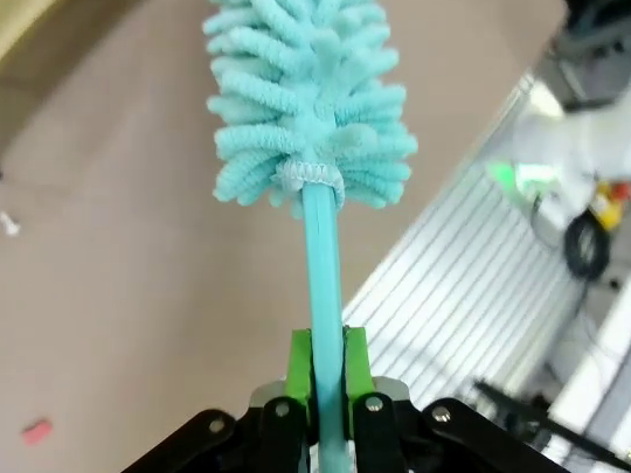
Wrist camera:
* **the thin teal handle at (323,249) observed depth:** 12.7 centimetres.
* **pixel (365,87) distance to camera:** 13.1 centimetres.
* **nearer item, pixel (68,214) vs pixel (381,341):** Pixel (68,214).
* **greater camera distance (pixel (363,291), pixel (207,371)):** Pixel (363,291).
